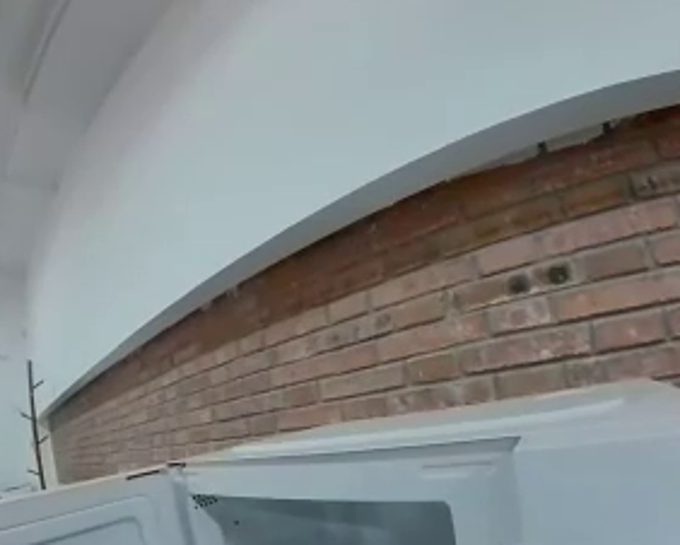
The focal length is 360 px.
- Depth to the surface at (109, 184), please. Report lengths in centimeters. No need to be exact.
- I'd estimate 171 cm.
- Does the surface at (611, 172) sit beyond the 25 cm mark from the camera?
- Yes
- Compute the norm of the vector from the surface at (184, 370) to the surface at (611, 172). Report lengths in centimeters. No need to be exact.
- About 135 cm, straight-line.
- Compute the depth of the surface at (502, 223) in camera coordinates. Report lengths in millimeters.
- I'd say 649 mm.
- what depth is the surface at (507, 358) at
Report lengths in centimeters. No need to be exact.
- The camera is 59 cm from the surface at (507, 358).
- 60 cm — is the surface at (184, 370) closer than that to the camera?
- No
